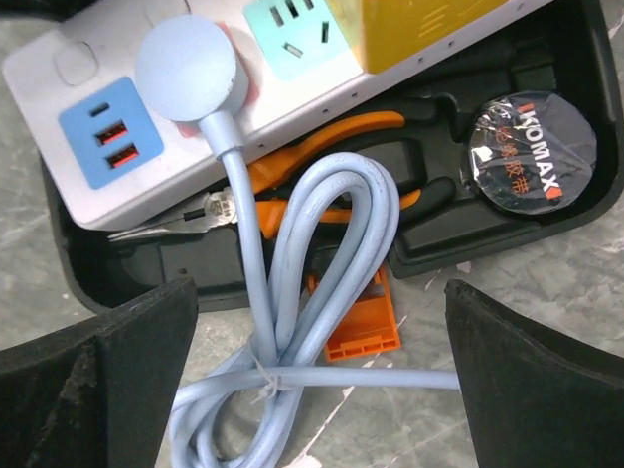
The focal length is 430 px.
With pixel (204, 32) set to zero depth, pixel (322, 238) sits at 1.7 inches.
Depth comparison of pixel (468, 33) and pixel (217, 200): the farther is pixel (217, 200).
The estimated depth of pixel (328, 131) from the camera is 7.3 inches.
The camera is separated from pixel (542, 227) by 6.8 inches.
